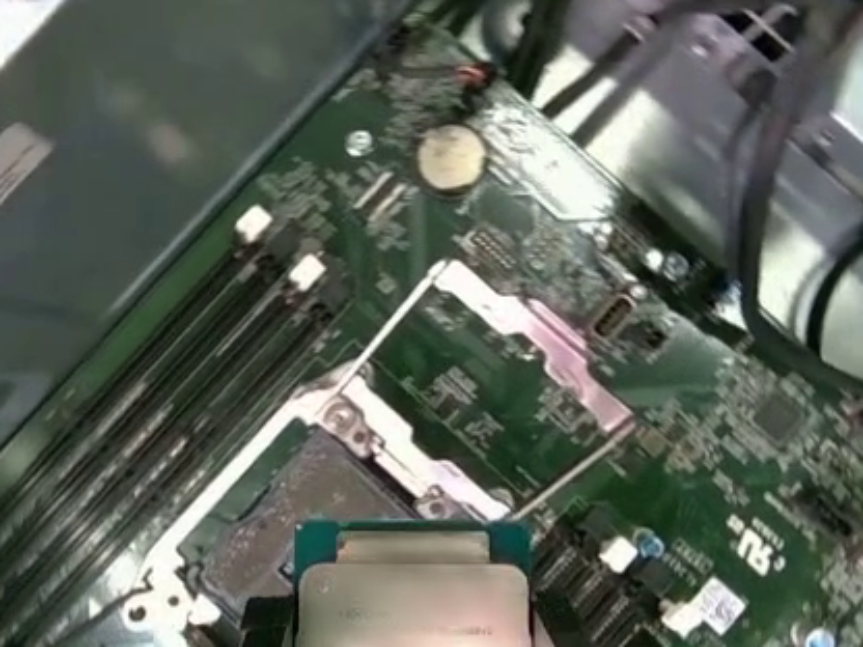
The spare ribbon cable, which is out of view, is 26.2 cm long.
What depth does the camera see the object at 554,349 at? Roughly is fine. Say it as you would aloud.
Twenty-four centimetres.
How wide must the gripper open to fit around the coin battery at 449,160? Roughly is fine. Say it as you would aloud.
Two centimetres.
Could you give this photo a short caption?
A gripper holds a processor over a green circuit board inside a computer.
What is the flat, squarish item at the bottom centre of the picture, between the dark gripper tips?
A computer processor (CPU)
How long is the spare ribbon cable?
26.2 cm
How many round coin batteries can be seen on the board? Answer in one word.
One
